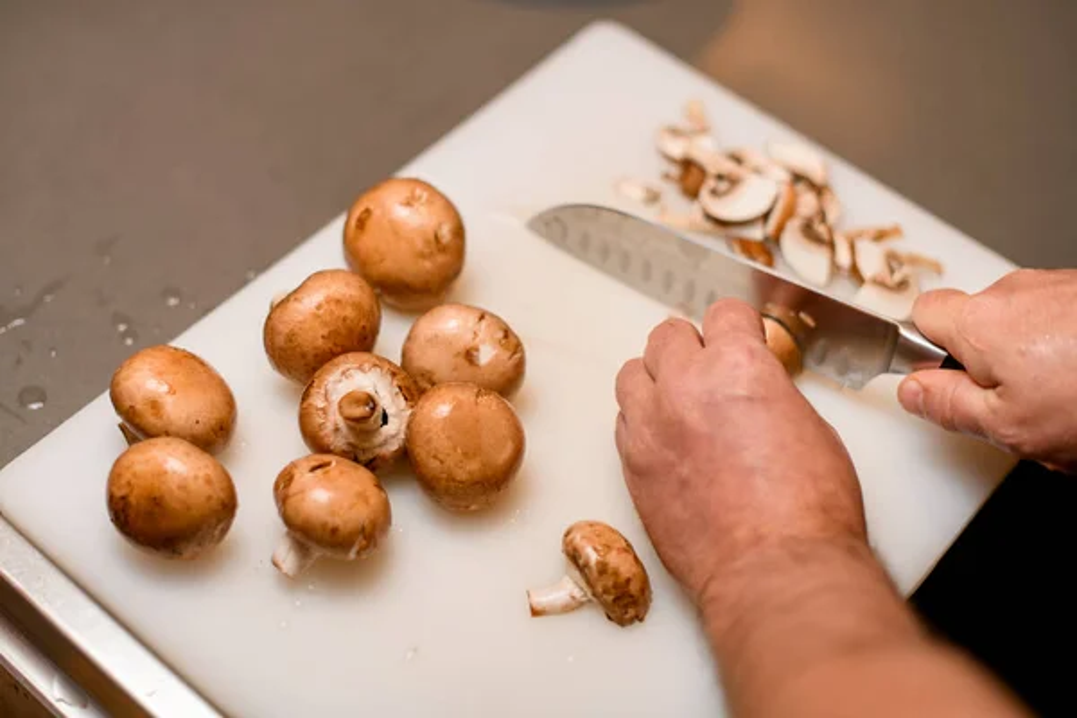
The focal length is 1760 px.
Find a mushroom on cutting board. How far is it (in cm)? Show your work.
Pixel: (406, 243)
Edge pixels: (381, 182), (431, 306)
Size in the image = sqrt((431 - 381)^2 + (306 - 182)^2) = 134 px
Real size ≈ 5.1 cm
Depth = focal length * real size / size in the image = 1760 * 5.1 / 134 = 67.0 cm
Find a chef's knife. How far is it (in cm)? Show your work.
Pixel: (736, 277)
Edge pixels: (535, 216), (959, 367)
Size in the image = sqrt((959 - 535)^2 + (367 - 216)^2) = 450 px
Real size ≈ 17.8 cm
Depth = focal length * real size / size in the image = 1760 * 17.8 / 450 = 69.6 cm
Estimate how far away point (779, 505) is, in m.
0.591
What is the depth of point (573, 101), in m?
0.784
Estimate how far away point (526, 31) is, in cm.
88.4
